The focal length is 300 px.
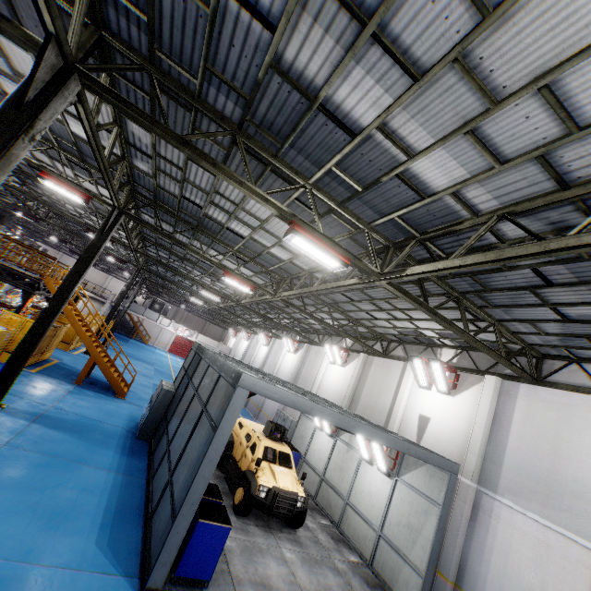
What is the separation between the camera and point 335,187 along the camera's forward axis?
6887 mm

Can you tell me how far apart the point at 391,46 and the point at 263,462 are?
1178 cm

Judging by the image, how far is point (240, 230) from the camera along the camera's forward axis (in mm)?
11617

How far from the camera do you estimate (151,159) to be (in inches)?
359

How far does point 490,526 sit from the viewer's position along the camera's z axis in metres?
9.51

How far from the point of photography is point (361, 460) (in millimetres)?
12617

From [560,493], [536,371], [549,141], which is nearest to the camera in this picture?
[549,141]

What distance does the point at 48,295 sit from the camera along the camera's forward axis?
56.4ft

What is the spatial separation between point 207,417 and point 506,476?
994 cm

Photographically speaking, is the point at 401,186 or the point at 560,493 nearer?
the point at 401,186

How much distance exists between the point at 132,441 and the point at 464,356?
572 inches

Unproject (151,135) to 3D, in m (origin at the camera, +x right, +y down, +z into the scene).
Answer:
(-3.84, -4.28, 7.89)

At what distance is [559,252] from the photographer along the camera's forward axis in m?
4.28

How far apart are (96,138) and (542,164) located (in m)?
9.16

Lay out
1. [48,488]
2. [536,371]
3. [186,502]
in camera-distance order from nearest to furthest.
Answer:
[186,502]
[48,488]
[536,371]

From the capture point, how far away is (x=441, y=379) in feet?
41.9

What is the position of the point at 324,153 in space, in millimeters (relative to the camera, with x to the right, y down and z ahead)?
(595, -2899, 6043)

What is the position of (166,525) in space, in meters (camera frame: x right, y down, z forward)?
(-2.79, 4.99, 6.41)

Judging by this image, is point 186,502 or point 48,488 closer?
point 186,502

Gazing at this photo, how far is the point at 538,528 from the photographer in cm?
858

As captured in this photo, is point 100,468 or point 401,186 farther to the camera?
point 100,468

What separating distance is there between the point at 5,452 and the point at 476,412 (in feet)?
49.8

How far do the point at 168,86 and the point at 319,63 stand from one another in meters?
3.30
